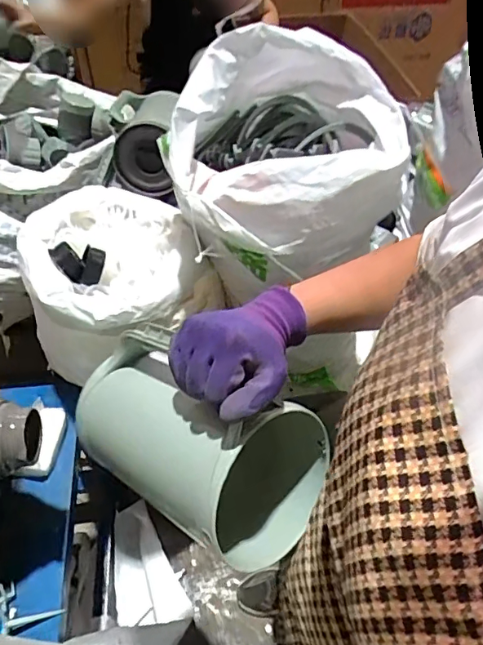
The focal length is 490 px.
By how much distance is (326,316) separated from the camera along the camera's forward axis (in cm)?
46.9

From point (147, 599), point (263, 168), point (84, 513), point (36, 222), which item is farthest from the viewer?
point (84, 513)

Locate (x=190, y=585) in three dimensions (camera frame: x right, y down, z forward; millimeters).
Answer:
(-134, 689, 1271)

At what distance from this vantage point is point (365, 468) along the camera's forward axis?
0.956 feet

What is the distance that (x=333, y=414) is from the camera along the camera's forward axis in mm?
1047

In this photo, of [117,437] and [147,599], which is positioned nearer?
[117,437]

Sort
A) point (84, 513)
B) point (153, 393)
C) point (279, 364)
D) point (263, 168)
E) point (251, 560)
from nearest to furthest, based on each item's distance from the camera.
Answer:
point (279, 364)
point (251, 560)
point (153, 393)
point (263, 168)
point (84, 513)

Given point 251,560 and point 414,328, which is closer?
point 414,328

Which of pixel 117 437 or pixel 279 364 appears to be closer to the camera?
pixel 279 364

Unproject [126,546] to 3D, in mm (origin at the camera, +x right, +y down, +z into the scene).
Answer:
(-304, 590, 1279)

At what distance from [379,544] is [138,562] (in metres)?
1.184

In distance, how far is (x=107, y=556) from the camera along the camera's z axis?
1.251 metres

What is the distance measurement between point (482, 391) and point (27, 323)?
1.328m

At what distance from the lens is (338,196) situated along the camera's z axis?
2.143ft

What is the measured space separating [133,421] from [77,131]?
47.05 inches

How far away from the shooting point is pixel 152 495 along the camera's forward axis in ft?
1.665

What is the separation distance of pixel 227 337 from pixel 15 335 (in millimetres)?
1152

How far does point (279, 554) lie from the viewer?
47.8cm

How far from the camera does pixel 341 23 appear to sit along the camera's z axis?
1.975 meters

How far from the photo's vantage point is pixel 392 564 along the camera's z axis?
10.03 inches

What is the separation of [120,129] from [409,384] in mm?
999

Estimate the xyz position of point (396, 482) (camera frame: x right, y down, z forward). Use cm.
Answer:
(8.7, 9.0, 27.3)

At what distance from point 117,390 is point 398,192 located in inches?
20.58
